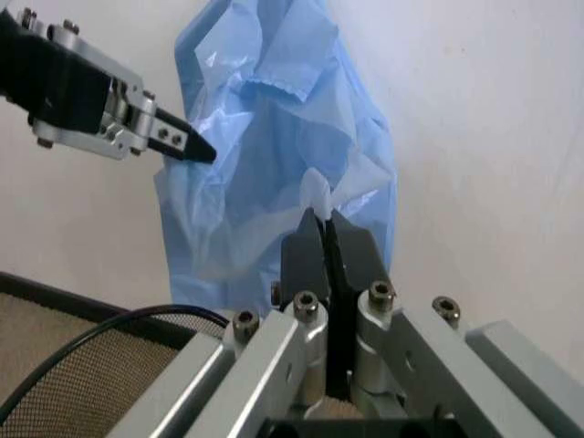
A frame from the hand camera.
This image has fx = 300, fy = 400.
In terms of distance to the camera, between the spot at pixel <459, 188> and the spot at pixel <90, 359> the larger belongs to the spot at pixel <90, 359>.
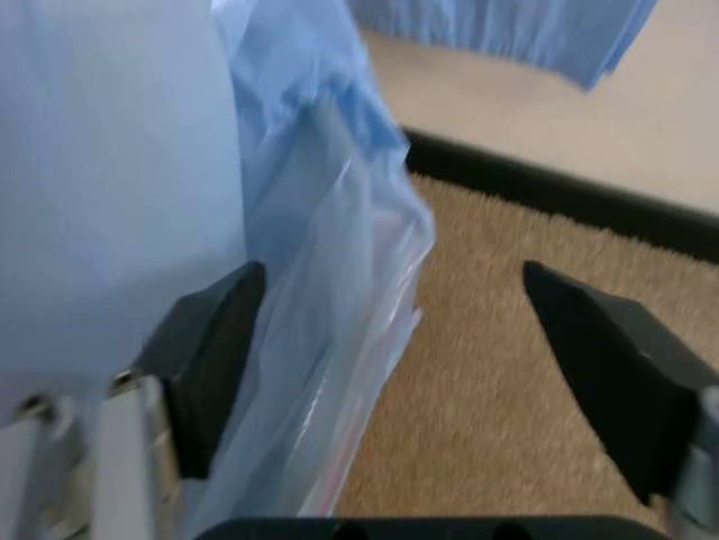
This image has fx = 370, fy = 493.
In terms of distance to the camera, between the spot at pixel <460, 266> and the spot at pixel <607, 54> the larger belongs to the spot at pixel <460, 266>.
